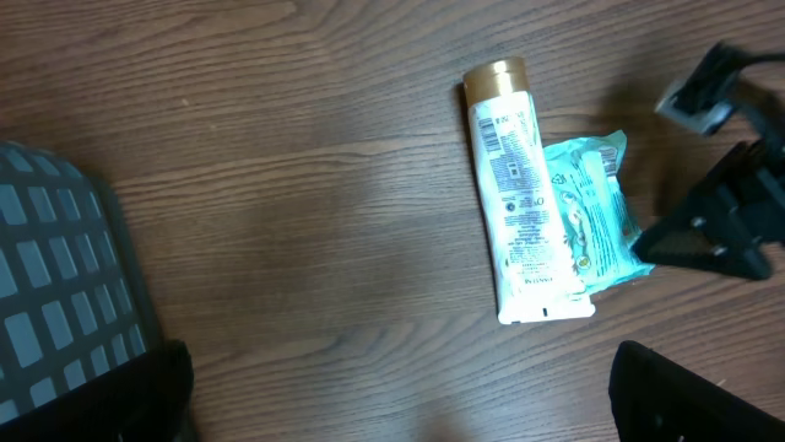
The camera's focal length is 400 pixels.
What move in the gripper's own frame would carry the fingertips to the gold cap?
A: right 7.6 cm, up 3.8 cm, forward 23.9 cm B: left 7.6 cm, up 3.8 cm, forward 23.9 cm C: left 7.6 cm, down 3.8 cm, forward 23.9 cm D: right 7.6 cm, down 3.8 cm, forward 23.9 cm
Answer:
A
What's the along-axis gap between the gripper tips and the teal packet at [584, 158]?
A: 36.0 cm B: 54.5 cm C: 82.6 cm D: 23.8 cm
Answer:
D
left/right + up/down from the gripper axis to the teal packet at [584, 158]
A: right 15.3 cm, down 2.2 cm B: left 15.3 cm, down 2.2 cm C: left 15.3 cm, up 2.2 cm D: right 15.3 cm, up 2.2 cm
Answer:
A
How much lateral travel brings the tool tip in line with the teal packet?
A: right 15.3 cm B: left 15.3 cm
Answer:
A
